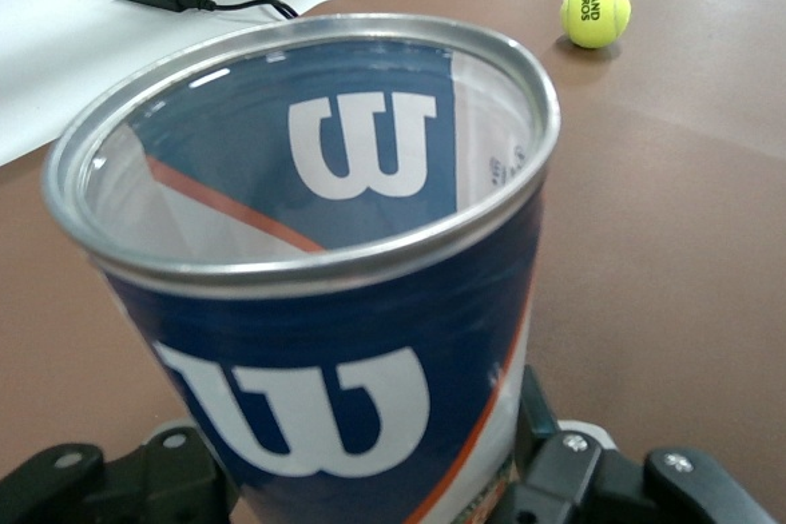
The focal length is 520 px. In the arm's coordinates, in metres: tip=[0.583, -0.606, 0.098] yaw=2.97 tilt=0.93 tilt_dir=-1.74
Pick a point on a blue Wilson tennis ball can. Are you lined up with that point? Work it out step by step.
Blue Wilson tennis ball can: at (301, 199)
Spot straight below the gripper: (402, 509)
Error right in the image ≈ -0.021 m
Error up in the image ≈ 0.025 m
Image right, in the arm's axes = (cos(yaw), sin(yaw)) = (cos(2.97), sin(2.97)) = (-0.985, 0.171)
Image up, in the arm's axes = (-sin(yaw), cos(yaw)) = (-0.171, -0.985)
Move = error right · image right + error up · image up = -0.021 · (-0.985, 0.171) + 0.025 · (-0.171, -0.985) = (0.016, -0.028) m
Target = tip + move = (0.583, -0.606) + (0.016, -0.028) = (0.599, -0.634) m
Length of the move = √(0.016² + (-0.028)²) = 0.032 m
Lined up (within 0.02 m)? 0.032 ≥ 0.02, so no
